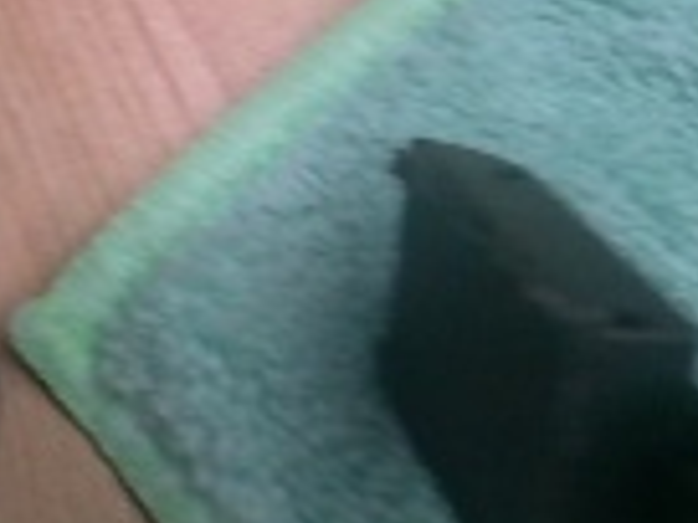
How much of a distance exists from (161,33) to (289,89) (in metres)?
0.01

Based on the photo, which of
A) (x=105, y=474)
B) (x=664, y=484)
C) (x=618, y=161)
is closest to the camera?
(x=664, y=484)

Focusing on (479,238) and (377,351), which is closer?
(479,238)

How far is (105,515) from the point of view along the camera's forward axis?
10.6 centimetres

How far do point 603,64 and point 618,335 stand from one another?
2.57 inches

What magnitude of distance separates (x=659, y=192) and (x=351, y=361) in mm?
38

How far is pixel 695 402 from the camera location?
0.07m

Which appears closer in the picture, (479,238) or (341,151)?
(479,238)

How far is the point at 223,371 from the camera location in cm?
11.2

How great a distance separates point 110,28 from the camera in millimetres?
120

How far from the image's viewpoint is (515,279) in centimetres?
7.8

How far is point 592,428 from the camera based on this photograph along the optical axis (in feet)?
0.24

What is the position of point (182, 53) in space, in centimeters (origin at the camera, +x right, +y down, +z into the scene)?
(-1.8, -2.3, 12.1)

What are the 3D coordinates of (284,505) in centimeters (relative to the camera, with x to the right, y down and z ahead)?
(-0.7, 2.3, 11.0)

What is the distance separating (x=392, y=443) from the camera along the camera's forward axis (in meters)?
0.11

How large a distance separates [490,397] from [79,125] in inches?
2.21

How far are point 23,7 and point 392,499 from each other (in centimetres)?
6.4

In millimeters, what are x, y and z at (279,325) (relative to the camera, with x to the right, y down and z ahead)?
(-7, 6, 115)

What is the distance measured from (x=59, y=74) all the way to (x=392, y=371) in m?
0.05

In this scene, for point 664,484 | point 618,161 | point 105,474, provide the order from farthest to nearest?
point 618,161 > point 105,474 > point 664,484

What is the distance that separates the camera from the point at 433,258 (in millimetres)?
89

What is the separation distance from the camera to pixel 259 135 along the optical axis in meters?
0.12
